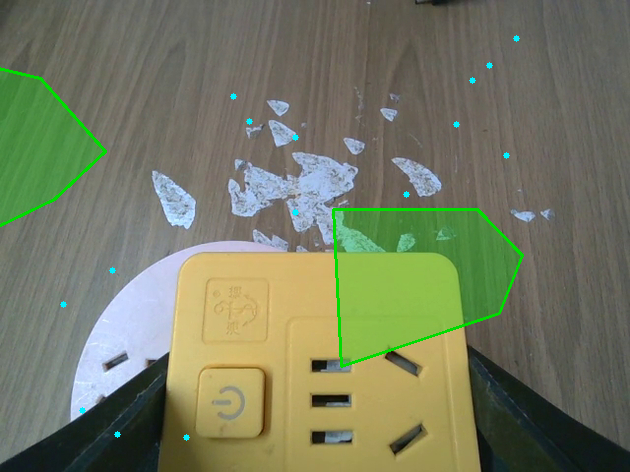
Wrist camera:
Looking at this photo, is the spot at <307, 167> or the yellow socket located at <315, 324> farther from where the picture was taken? spot at <307, 167>
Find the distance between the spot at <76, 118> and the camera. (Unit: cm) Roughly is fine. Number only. 21
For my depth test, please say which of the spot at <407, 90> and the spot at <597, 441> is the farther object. spot at <407, 90>
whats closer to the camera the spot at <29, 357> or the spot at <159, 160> spot at <29, 357>
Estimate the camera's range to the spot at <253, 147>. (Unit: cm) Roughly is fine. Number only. 20
